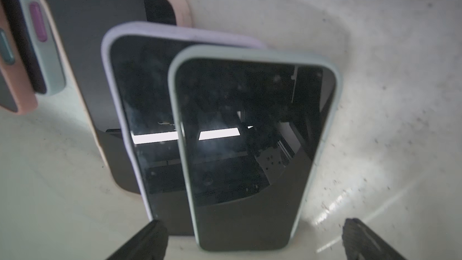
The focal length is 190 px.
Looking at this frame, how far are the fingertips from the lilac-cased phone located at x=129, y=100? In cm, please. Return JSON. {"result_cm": 9}
